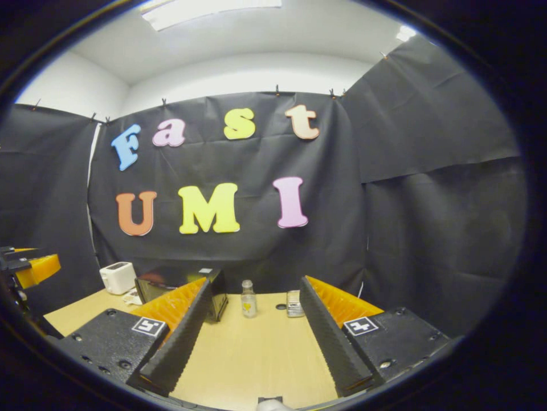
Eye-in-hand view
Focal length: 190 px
**Question:** What's the distance to the point at (x=221, y=143) from the camera position? Tell me briefly.
**Answer:** The camera is 1.001 m from the point at (x=221, y=143).

**Question:** how far away is the point at (x=248, y=93) from the camera in this shot
Tell me briefly.
**Answer:** It's roughly 1.056 m from the lens.

**Question:** Say the depth of the point at (x=294, y=166). Tell me briefly.
**Answer:** Estimated at 0.994 m.

